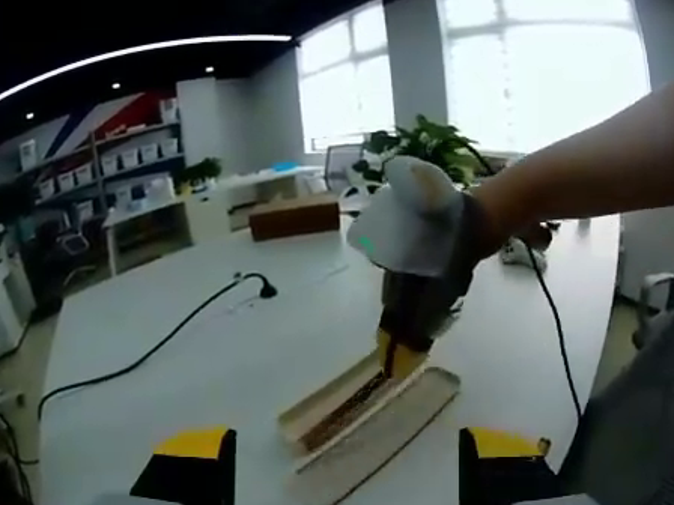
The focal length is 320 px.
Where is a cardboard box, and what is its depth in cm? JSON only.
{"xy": [285, 218], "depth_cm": 100.8}
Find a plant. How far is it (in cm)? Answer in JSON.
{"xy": [438, 143], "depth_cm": 94.8}
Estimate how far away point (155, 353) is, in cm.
48.5
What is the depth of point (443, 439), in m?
0.313
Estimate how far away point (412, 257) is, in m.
0.199
